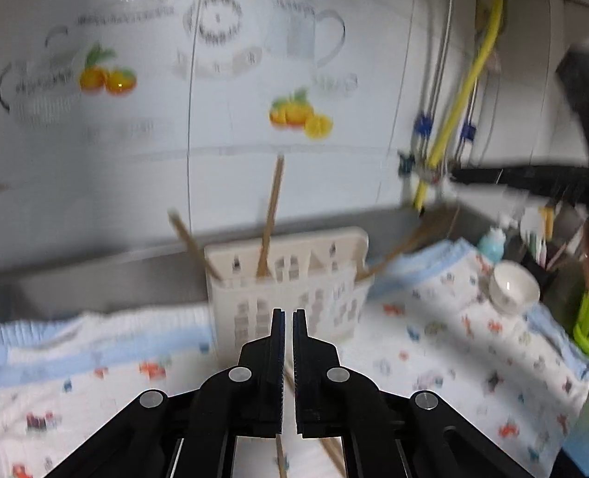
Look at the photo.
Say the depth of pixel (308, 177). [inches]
16.1 in

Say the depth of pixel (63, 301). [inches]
10.7 in

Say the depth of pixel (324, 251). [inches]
13.8 in

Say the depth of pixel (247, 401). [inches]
2.7 in

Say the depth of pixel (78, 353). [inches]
10.7 in

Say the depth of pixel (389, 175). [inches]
19.4 in

